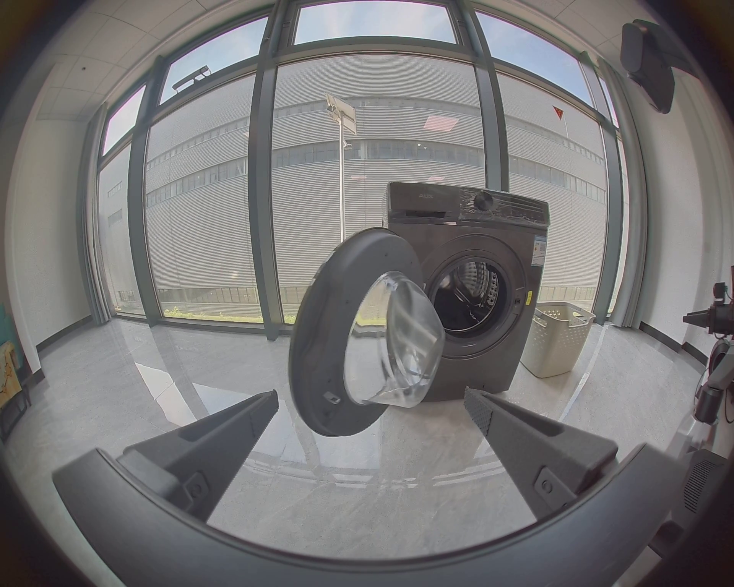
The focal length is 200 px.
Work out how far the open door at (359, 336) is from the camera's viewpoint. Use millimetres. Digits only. 308
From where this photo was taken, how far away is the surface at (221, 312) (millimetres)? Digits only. 1402
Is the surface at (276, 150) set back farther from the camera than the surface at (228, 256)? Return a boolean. False
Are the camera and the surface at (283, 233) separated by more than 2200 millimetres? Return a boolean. False
